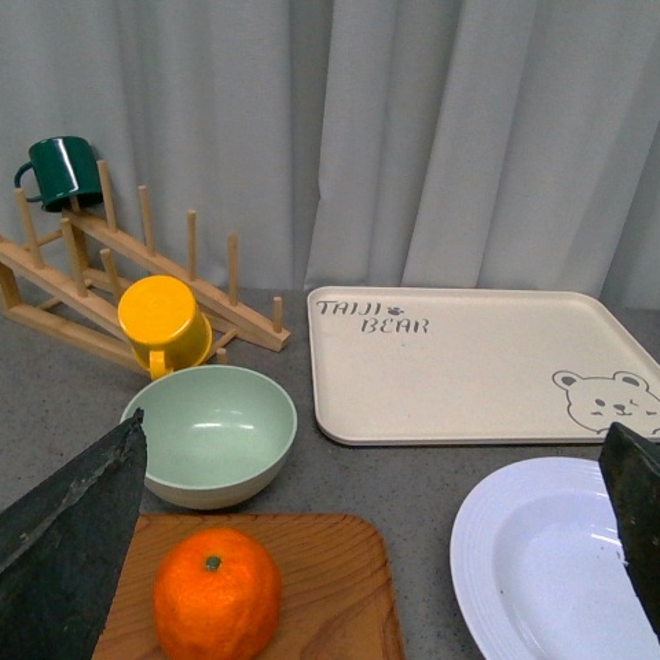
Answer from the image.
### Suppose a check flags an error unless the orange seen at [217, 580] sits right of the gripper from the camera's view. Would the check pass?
no

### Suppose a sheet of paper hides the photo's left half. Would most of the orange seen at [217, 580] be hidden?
yes

